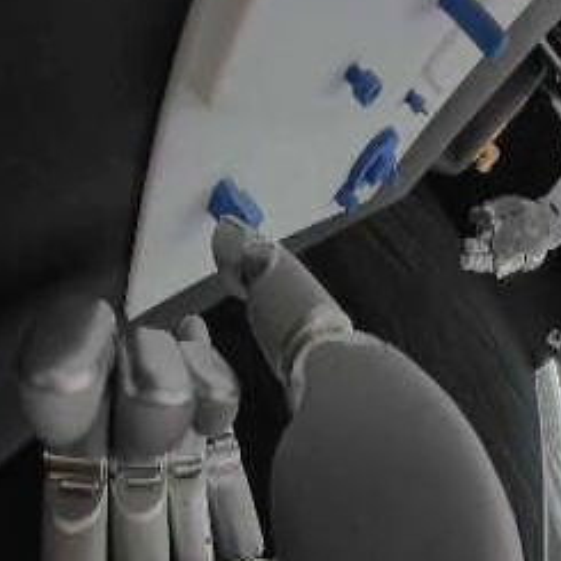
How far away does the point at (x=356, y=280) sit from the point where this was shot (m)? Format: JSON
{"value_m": 1.250}
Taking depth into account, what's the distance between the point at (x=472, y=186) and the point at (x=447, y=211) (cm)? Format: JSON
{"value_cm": 29.2}
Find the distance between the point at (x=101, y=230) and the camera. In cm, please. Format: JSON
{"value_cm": 11.6}
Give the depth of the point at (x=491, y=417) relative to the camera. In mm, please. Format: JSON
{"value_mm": 1364}
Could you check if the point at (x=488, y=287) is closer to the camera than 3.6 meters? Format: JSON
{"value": true}
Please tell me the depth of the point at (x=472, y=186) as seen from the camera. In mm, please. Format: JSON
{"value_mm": 2392}
